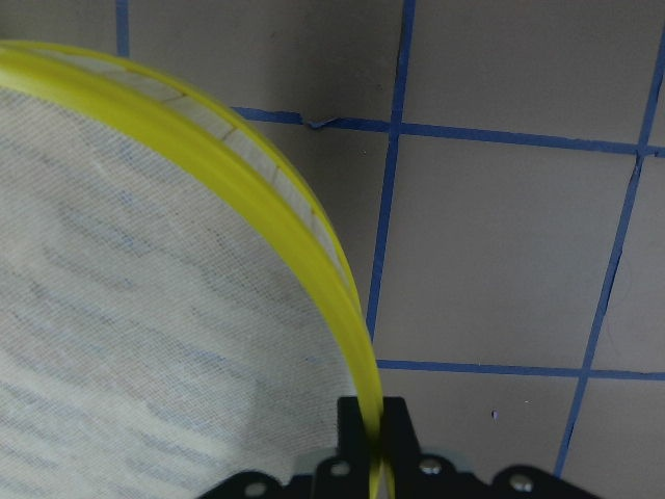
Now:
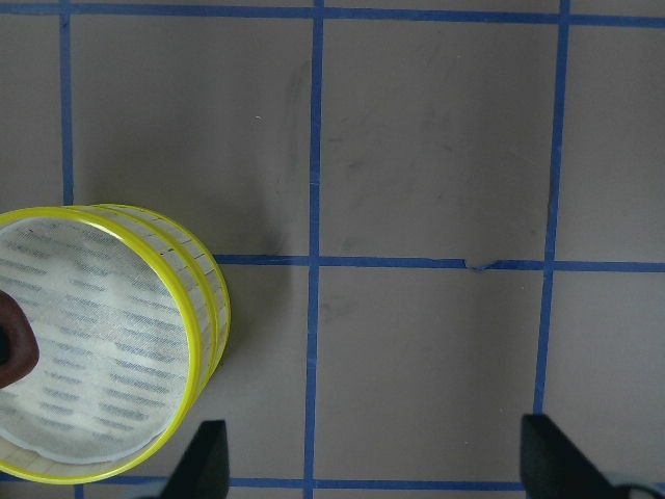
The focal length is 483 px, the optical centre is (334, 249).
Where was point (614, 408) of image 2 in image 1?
[454, 287]
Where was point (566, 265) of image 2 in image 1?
[414, 129]
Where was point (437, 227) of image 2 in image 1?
[270, 71]
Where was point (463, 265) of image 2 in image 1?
[299, 120]
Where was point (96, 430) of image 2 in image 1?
out of view
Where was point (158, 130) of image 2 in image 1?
out of view
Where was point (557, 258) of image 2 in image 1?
[405, 119]
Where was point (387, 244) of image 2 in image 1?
[211, 88]
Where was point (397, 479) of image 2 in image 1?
hidden
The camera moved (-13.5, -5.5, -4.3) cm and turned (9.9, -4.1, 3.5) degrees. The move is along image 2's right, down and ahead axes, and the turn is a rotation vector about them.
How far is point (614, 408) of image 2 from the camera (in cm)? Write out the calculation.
Same point in image 1: (454, 287)
Lens distortion: small
With the camera's turn undone = (454, 287) rotated by (-9.9, 4.1, -3.5) degrees = (500, 366)
Parallax in x = 500 − 614 = -114 px
Pixels from centre = 500 − 334 = 166 px
Depth = (focal length × move right − pixels from centre × move ahead) ÷ parallax = (483 × (-13.5) − 166 × (-4.3)) ÷ (-114) = (-6520.5 − (-713.8)) ÷ (-114) = -5806.7 ÷ (-114) = 50.9 cm
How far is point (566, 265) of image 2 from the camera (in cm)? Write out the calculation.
Same point in image 1: (414, 129)
Lens distortion: small
With the camera's turn undone = (414, 129) rotated by (-9.9, 4.1, -3.5) degrees = (442, 208)
Parallax in x = 442 − 566 = -124 px
Pixels from centre = 442 − 334 = 108 px
Depth = (focal length × move right − pixels from centre × move ahead) ÷ parallax = (483 × (-13.5) − 108 × (-4.3)) ÷ (-124) = (-6520.5 − (-464.4)) ÷ (-124) = -6056.1 ÷ (-124) = 48.8 cm
